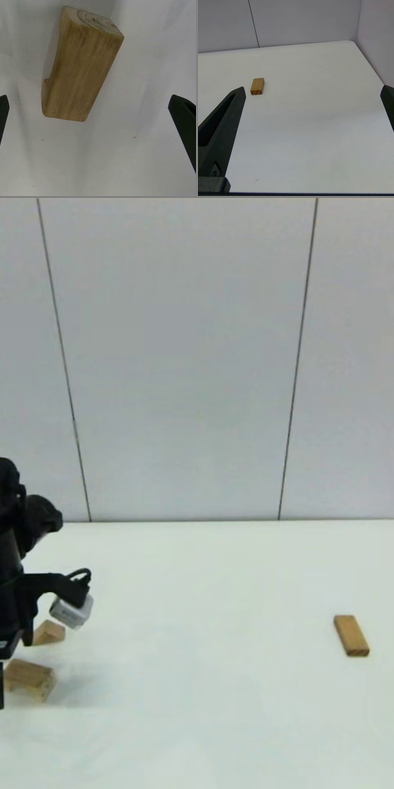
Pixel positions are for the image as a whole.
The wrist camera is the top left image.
Q1. real length of the arched block at column 81, row 64? No need to be exact.
A1. I'd say 7 cm.

